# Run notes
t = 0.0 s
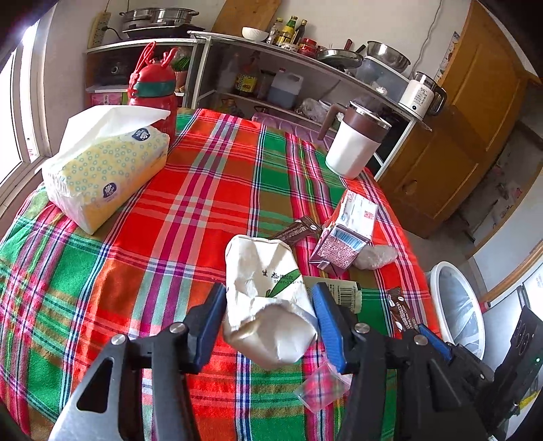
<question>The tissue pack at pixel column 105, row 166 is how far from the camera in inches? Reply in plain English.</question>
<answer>Around 5.7 inches.</answer>
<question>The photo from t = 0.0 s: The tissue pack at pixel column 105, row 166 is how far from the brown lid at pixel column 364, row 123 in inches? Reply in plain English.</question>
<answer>Around 14.5 inches.</answer>
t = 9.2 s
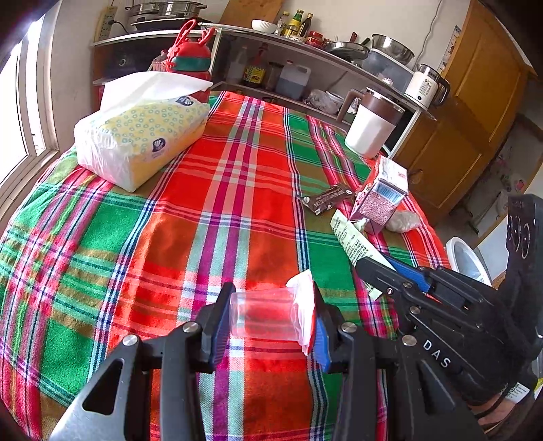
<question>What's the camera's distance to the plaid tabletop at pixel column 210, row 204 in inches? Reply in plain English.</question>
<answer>Roughly 7.0 inches.</answer>
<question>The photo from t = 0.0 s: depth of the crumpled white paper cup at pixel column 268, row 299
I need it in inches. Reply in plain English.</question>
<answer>It's 3.8 inches away.</answer>
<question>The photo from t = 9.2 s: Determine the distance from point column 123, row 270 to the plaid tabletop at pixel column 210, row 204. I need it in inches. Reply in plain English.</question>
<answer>Approximately 3.7 inches.</answer>
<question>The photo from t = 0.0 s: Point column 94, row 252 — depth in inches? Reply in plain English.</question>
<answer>Roughly 5.5 inches from the viewpoint.</answer>
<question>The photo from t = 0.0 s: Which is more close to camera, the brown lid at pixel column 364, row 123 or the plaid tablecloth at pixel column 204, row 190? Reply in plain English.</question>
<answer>Should be the plaid tablecloth.</answer>
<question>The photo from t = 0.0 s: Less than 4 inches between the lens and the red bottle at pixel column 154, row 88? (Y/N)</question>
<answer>N.</answer>
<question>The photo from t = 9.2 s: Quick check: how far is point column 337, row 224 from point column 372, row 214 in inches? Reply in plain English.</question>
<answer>Close to 1.7 inches.</answer>
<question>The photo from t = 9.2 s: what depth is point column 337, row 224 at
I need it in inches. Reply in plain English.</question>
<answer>About 7.5 inches from the camera.</answer>
